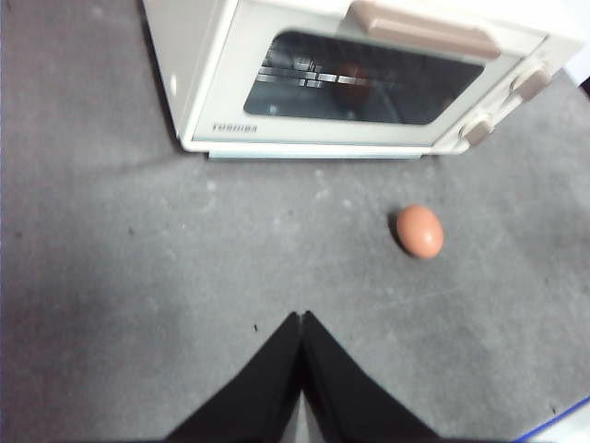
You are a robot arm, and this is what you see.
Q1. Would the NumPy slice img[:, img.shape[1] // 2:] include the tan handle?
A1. yes

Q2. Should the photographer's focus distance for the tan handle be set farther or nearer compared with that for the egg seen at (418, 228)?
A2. nearer

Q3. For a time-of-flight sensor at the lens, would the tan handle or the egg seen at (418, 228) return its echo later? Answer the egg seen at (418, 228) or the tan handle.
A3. the egg

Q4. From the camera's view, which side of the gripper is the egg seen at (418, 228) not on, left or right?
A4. left

